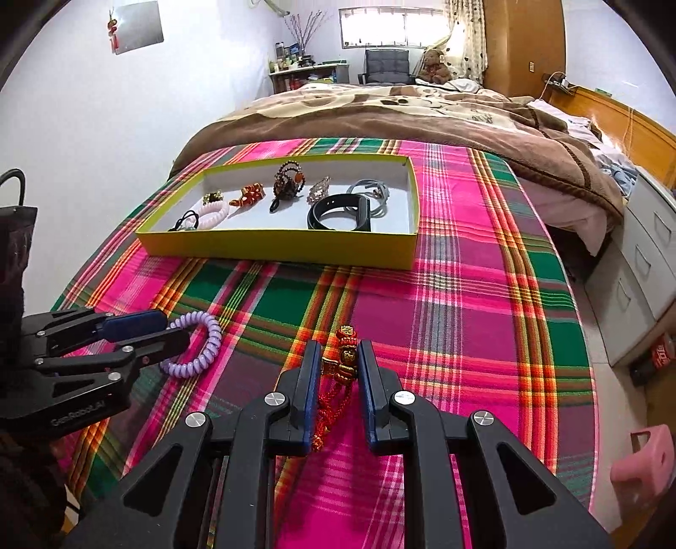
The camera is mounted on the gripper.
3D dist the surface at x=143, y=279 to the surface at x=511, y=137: 0.969 m
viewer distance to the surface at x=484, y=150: 0.562 m
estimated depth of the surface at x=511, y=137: 0.594 m
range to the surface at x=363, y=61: 2.026 m
